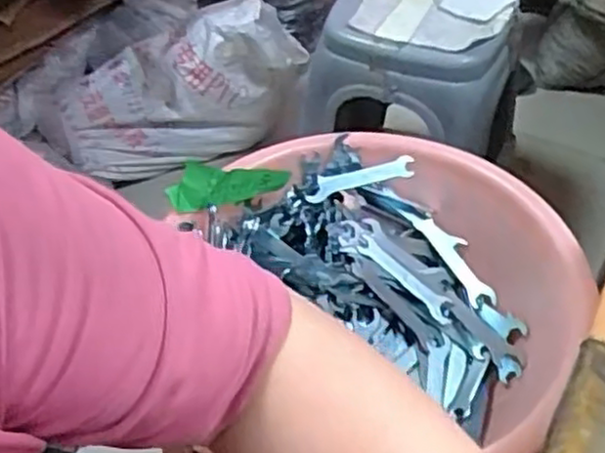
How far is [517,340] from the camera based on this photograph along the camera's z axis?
655 millimetres

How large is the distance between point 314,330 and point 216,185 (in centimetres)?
38.0

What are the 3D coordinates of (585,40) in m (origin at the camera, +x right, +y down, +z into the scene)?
(0.675, -0.445, 1.734)

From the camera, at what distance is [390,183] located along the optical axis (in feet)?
2.381

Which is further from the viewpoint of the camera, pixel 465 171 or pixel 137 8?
pixel 137 8

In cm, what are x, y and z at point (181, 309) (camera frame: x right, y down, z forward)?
(-4.6, 3.2, 26.8)

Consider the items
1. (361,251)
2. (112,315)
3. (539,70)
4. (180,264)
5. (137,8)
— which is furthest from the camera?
(539,70)

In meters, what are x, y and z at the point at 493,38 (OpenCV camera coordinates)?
(0.296, -0.293, 1.122)

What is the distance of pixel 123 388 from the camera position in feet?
0.825

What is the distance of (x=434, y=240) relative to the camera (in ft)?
2.398

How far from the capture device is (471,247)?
721mm

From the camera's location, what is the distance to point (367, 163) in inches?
28.75

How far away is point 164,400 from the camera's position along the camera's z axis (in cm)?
26.6

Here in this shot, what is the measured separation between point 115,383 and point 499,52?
1015 millimetres

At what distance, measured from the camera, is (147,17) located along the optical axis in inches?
63.18

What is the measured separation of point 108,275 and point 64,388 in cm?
4.0

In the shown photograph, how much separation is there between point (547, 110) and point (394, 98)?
30.55 inches

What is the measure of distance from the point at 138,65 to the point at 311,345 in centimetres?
130.7

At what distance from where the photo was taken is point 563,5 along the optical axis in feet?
5.744

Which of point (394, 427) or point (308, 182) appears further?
point (308, 182)

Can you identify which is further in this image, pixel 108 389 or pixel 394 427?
pixel 394 427

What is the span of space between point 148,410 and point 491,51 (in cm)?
98.2

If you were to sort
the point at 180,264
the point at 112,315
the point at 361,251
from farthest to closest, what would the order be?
the point at 361,251, the point at 180,264, the point at 112,315
